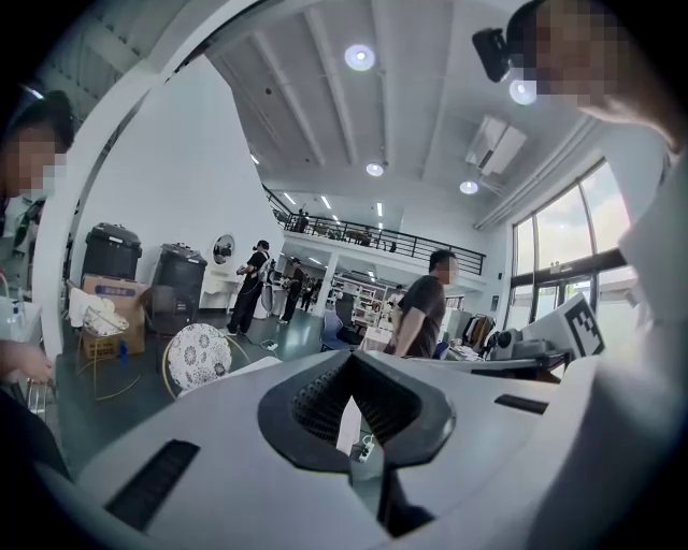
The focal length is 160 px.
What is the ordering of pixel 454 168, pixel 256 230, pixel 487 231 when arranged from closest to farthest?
pixel 256 230 → pixel 454 168 → pixel 487 231

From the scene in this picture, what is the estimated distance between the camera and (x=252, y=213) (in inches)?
112.03

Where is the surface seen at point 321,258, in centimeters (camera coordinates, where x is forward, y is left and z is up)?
(590.7, 90.1, 52.9)

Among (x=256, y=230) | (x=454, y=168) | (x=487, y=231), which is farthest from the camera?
(x=487, y=231)

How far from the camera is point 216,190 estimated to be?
1.988 m

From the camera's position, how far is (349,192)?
5.346 metres

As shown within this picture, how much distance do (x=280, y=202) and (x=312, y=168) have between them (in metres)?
1.846

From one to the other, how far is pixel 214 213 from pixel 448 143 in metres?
5.410

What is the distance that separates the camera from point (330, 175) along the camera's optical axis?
536.1cm

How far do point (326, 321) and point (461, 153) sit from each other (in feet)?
16.990

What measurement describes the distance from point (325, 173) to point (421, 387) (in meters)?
6.516

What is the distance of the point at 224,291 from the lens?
7.905 feet

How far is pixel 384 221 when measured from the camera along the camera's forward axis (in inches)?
219.36

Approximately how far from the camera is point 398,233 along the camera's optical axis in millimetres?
5099

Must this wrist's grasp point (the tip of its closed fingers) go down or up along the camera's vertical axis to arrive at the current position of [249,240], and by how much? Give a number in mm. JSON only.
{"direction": "up", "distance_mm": 721}

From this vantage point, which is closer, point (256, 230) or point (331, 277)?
point (256, 230)

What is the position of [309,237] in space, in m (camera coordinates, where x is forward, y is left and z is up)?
(5.551, 1.312, 1.224)

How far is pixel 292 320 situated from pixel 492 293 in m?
5.546

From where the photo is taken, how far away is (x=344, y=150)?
15.302 ft

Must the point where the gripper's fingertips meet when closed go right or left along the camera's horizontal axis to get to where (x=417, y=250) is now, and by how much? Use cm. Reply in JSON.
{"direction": "right", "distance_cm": 227.7}

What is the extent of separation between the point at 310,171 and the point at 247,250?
13.880 ft

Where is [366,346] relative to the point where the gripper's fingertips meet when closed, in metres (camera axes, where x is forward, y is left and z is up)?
(1.612, -0.212, -0.777)

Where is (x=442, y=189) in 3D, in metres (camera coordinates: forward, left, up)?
(4.688, -3.248, 2.824)

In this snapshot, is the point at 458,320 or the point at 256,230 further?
the point at 458,320

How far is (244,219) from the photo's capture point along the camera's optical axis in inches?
107.38

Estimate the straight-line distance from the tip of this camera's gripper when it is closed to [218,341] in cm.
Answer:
109.1
